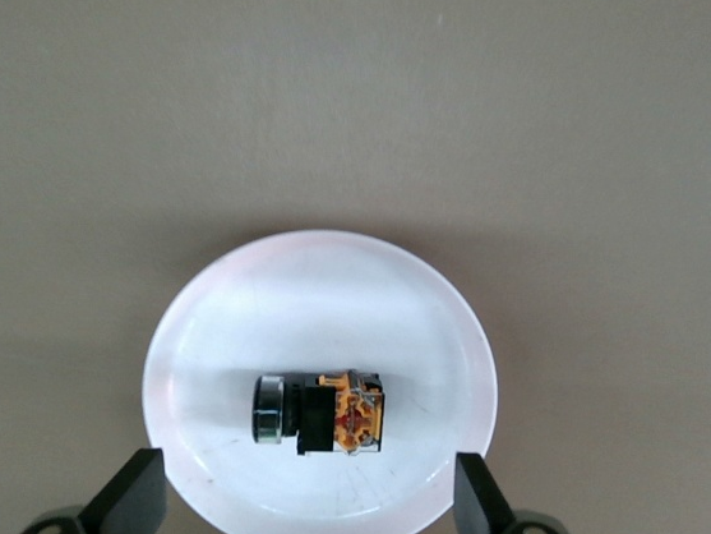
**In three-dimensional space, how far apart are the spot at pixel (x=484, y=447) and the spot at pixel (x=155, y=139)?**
0.233 meters

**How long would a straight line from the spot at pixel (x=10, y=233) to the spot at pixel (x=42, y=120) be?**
0.061 meters

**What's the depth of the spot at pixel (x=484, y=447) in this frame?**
0.260 meters

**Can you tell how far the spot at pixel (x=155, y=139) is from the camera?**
0.248 meters

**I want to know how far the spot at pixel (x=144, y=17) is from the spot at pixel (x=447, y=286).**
0.197 meters

